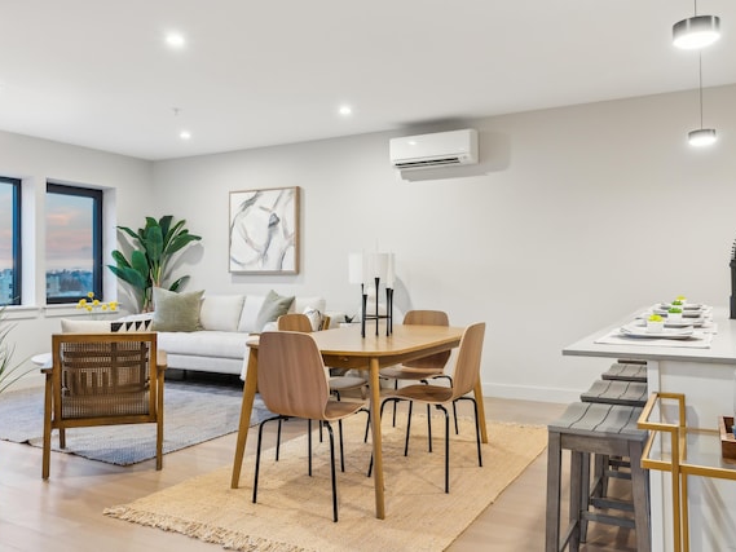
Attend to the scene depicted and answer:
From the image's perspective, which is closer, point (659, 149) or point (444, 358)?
point (444, 358)

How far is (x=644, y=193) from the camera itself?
15.7 ft

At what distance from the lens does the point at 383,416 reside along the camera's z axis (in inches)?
178

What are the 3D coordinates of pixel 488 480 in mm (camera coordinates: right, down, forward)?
(626, 1064, 3094)

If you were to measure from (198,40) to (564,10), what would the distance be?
83.2 inches

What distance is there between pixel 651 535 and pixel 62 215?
21.5ft

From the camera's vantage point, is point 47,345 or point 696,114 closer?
point 696,114

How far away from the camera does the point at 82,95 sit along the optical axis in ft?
15.1

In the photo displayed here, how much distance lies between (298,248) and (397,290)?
1.24m

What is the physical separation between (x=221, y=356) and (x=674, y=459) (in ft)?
15.3

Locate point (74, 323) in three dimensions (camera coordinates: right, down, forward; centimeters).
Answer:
(-175, 29, 351)

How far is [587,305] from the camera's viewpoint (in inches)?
196

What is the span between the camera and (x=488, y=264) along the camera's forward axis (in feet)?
17.5

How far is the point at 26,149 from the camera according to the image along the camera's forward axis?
5.88 meters

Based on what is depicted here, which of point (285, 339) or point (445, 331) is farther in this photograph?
point (445, 331)

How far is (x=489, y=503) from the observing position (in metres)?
2.78

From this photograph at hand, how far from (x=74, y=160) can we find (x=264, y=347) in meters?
4.82

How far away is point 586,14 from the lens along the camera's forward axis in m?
3.24

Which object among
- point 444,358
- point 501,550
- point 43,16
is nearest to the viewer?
point 501,550

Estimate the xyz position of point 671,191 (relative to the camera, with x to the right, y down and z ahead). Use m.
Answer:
(2.39, -0.66, 4.69)

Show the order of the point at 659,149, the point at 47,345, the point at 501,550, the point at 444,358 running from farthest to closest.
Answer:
the point at 47,345 > the point at 659,149 > the point at 444,358 > the point at 501,550

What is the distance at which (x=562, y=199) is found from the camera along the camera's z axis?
5.06 meters

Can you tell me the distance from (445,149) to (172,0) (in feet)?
9.12
